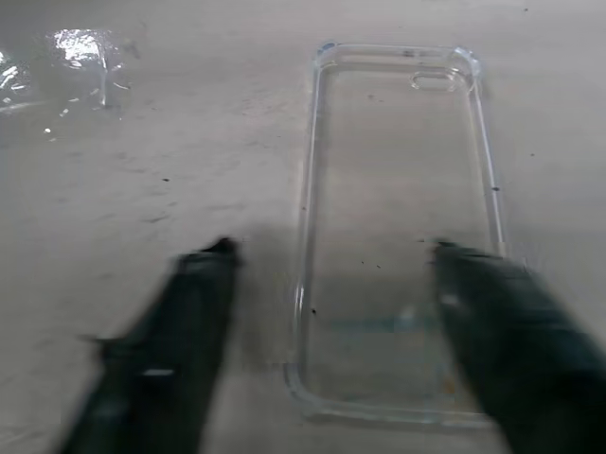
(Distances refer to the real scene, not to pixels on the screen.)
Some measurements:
line length pixel 477,190 to pixel 258,129	7.4 cm
camera range to pixel 258,129	12.8 cm
depth of pixel 477,190	11.7 cm
viewer distance to pixel 436,151	12.3 cm
